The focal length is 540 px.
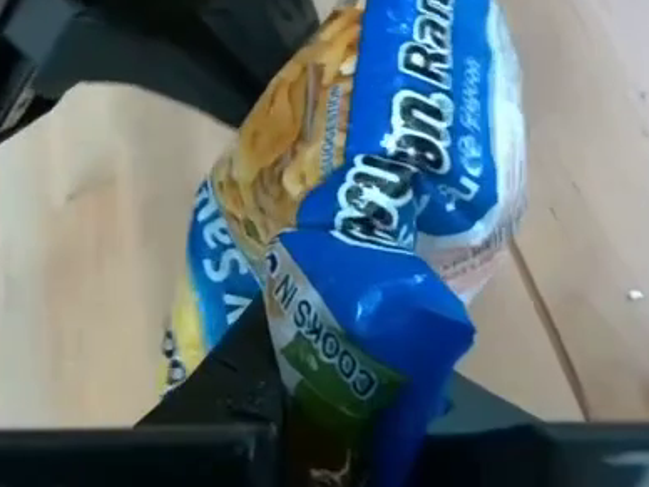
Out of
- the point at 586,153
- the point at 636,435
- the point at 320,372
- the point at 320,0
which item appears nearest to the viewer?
the point at 636,435

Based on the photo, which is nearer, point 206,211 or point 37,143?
point 206,211

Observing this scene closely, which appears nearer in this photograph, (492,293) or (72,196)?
(492,293)

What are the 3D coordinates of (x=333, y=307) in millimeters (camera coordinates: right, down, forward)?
(1, 7, 65)

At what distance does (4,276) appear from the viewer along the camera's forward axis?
245 mm

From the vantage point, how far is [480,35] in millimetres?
87

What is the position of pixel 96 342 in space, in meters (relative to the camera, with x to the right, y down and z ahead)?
(-0.090, 0.039, 0.208)

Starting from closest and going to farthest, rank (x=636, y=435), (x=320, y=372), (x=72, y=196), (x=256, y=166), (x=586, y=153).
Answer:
(x=636, y=435) → (x=320, y=372) → (x=256, y=166) → (x=586, y=153) → (x=72, y=196)

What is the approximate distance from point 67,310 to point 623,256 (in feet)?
0.649

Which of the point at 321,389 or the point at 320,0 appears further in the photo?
the point at 320,0

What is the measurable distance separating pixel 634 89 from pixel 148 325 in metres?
0.166

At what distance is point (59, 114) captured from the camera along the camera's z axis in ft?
0.843

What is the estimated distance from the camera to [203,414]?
0.198 ft

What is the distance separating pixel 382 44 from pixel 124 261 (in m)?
0.159

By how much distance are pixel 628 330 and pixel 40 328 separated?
0.700 feet

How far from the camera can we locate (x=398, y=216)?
0.074 m

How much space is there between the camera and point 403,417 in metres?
0.064

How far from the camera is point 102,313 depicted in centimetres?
21.0

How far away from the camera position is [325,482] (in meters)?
0.072

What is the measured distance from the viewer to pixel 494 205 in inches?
3.10

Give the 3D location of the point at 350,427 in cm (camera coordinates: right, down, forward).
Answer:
(0.3, 2.2, 6.8)

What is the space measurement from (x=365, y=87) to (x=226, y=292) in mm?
46

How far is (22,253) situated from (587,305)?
23.0 cm
